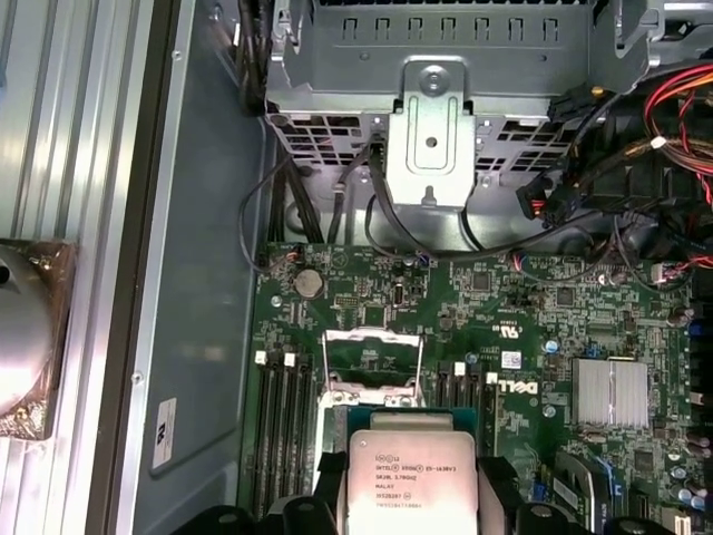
farther object (pixel 413,386 | pixel 624,45): Pixel 413,386
pixel 186,91 depth estimate: 19cm
depth reading for the green motherboard at 501,312: 31cm
pixel 96,247 depth from viewpoint: 36cm
pixel 277,307 depth estimate: 32cm
